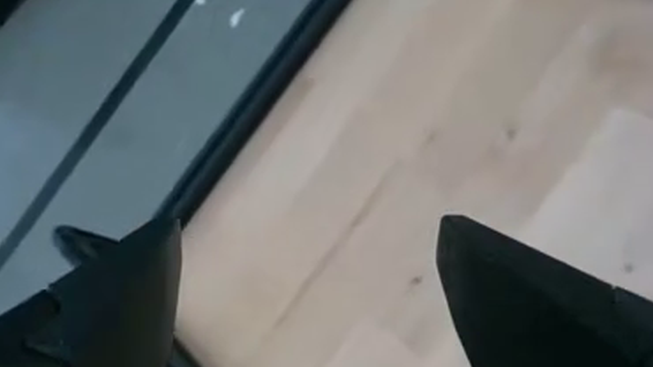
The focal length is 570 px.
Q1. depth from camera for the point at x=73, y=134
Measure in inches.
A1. About 74.4 inches.

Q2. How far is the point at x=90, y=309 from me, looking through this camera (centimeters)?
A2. About 6.6 centimeters.

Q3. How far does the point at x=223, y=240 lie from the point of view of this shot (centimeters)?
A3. About 44.6 centimeters.

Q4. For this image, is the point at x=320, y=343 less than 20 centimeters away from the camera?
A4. No.

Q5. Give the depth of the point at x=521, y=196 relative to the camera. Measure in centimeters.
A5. About 36.9 centimeters.

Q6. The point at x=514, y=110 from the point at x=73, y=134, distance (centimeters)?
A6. About 180.9 centimeters.

